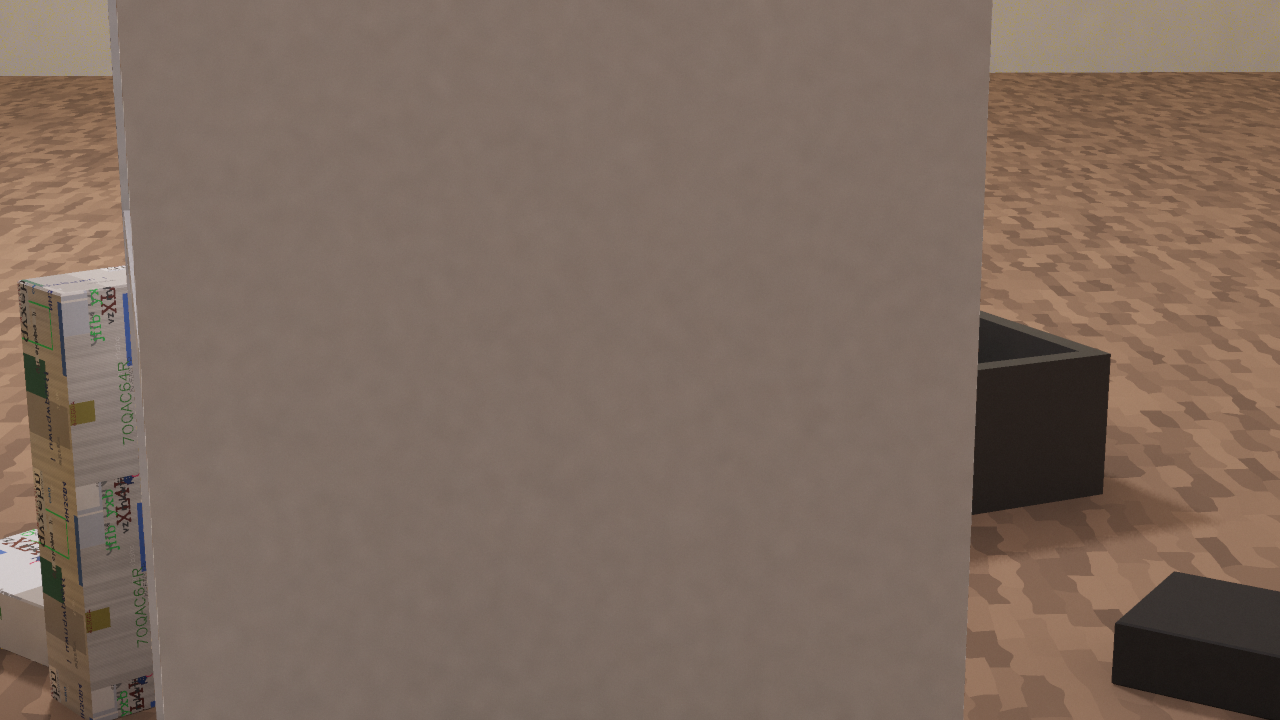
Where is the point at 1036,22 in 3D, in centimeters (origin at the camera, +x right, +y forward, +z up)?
(69.7, 332.9, 59.4)

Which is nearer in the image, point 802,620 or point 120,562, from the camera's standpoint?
point 802,620

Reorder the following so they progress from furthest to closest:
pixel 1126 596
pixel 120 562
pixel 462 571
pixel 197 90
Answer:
pixel 1126 596 → pixel 120 562 → pixel 462 571 → pixel 197 90

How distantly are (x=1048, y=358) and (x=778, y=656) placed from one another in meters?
0.576

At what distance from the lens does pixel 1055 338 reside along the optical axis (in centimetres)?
99.8

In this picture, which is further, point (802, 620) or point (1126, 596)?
point (1126, 596)

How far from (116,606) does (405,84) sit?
0.404m

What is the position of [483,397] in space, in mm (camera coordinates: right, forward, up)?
(-31, 379, -8)

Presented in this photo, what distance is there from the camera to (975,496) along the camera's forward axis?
948mm

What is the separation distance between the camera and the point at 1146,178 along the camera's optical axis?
2.085 metres

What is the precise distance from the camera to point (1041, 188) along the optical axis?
201.5 cm

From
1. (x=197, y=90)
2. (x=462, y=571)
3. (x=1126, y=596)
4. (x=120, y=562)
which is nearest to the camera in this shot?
(x=197, y=90)

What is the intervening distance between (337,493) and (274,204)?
0.194 feet

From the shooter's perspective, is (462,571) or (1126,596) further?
(1126,596)

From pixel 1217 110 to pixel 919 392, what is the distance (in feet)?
8.185

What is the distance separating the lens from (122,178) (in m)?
0.622

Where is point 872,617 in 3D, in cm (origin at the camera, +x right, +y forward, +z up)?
(5.1, 41.5, -5.6)

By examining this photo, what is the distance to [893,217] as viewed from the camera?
1.295 feet

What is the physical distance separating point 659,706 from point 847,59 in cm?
14.2

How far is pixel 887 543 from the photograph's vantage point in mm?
412

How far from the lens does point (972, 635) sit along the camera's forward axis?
2.608ft

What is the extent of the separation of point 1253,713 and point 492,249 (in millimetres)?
457

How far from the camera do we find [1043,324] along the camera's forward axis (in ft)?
4.506
